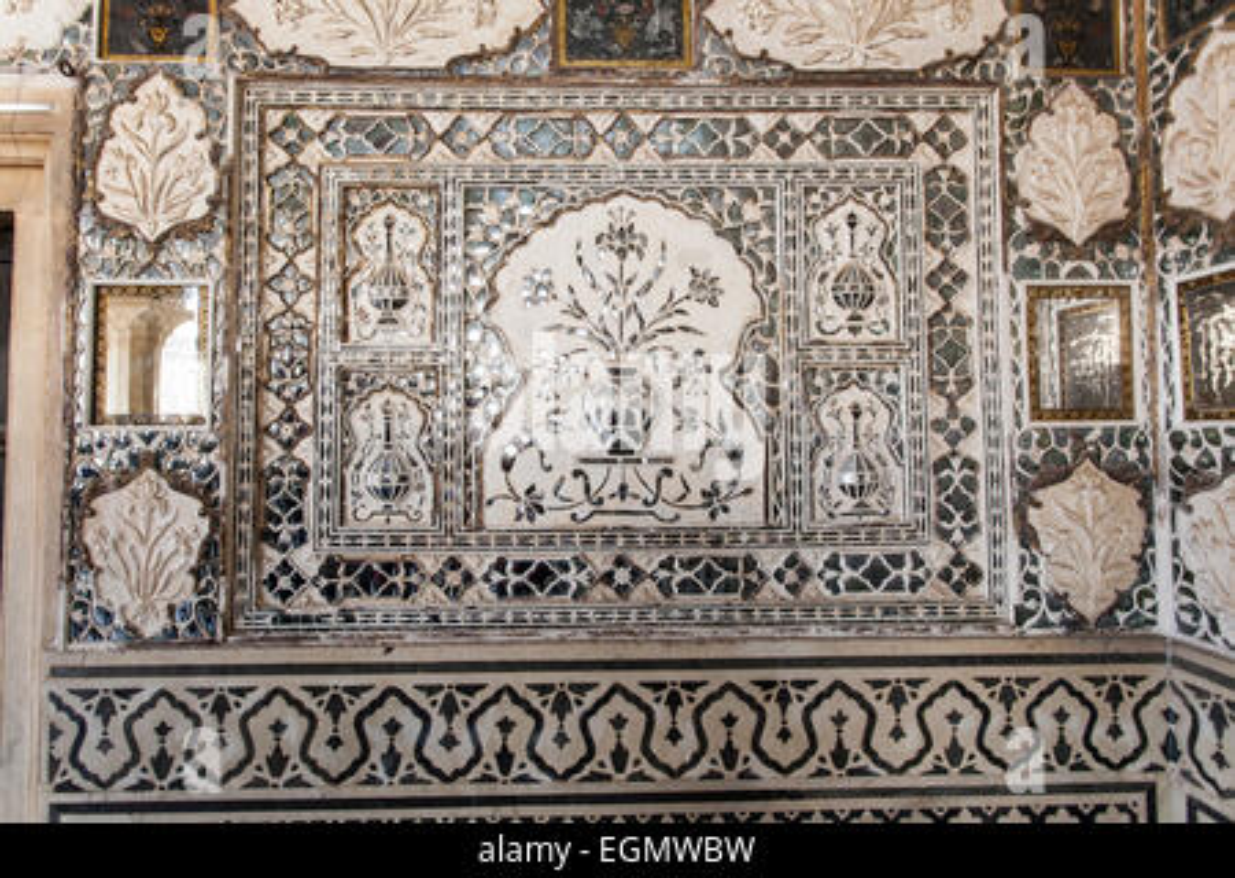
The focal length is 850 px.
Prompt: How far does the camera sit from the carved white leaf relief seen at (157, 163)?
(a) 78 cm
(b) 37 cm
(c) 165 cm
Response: (c) 165 cm

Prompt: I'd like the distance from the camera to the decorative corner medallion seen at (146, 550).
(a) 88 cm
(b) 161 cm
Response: (b) 161 cm

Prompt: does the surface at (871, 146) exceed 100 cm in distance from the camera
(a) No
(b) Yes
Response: (b) Yes

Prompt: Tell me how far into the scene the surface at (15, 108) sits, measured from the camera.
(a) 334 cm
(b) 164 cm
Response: (b) 164 cm

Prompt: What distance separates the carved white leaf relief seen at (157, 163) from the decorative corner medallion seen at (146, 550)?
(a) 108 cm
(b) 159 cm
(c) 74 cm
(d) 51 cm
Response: (c) 74 cm

